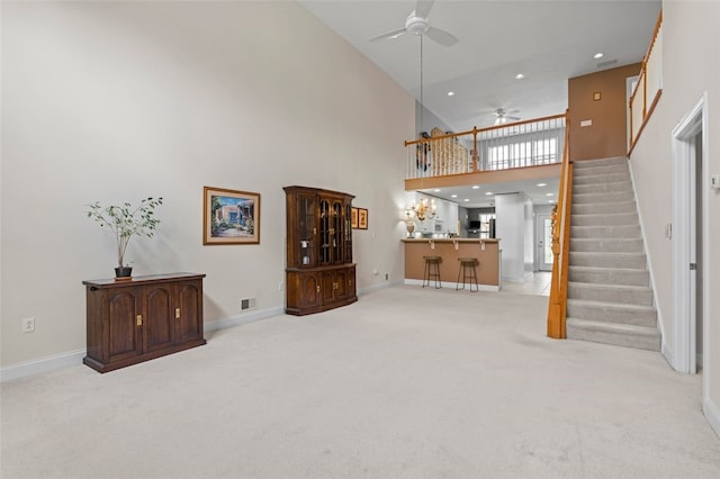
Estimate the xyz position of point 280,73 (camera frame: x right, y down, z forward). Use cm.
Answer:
(-129, -270, 553)

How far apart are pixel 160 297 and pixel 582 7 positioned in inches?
320

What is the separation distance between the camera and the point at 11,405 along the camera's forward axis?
8.05 feet

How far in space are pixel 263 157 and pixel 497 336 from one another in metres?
4.13

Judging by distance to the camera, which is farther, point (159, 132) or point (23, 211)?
point (159, 132)

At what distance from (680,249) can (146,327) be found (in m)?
5.03

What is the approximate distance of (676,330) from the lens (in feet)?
9.98

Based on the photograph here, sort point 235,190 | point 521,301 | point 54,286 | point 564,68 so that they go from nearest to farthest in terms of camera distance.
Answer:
1. point 54,286
2. point 235,190
3. point 521,301
4. point 564,68

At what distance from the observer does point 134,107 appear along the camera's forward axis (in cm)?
374

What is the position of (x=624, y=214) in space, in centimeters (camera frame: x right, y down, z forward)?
(400, -38, 513)

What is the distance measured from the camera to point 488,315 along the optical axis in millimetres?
5270

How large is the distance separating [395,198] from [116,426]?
743 centimetres

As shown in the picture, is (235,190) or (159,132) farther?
(235,190)

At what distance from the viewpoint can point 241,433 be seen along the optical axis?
2082 millimetres

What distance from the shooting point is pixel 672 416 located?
2258 millimetres

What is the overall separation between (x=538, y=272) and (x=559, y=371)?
10.2 meters

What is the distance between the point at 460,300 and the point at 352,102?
4.65 metres

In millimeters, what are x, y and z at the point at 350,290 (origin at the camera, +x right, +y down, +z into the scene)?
(-178, 953, 6328)

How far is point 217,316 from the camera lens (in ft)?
14.9

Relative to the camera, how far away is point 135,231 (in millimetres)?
3729

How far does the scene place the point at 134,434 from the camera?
2.07 m

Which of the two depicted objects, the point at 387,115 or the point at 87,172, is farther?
the point at 387,115

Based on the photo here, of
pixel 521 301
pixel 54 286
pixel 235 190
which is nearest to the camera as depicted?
pixel 54 286
